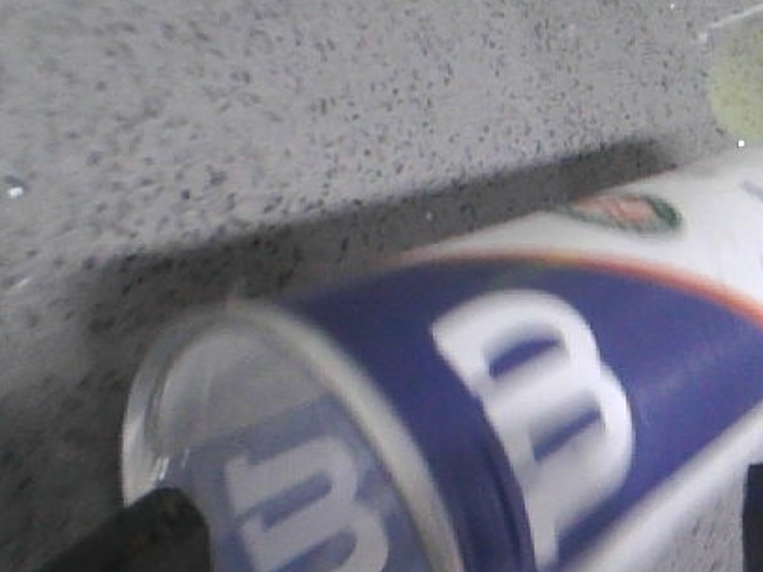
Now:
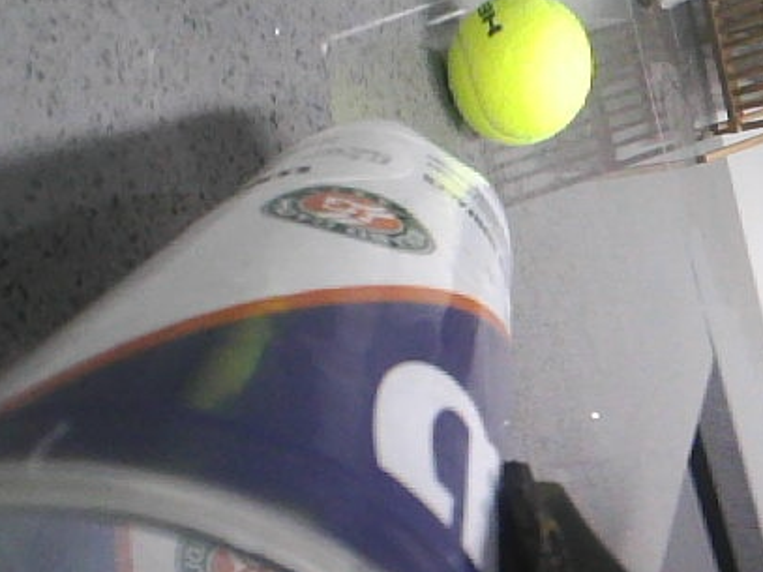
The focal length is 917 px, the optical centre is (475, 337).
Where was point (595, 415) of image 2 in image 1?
out of view
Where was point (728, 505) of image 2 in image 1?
out of view
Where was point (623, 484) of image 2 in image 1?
out of view
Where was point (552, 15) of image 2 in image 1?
out of view
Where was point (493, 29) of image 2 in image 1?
out of view
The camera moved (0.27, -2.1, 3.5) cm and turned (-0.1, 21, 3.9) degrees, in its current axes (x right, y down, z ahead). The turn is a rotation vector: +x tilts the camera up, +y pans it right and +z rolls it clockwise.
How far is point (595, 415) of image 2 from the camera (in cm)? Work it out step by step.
Match in image 1: out of view, so can't triangulate
Depth ≈ 54.0 cm
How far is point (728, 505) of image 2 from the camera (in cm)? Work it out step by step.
Match in image 1: out of view, so can't triangulate
Depth ≈ 95.9 cm
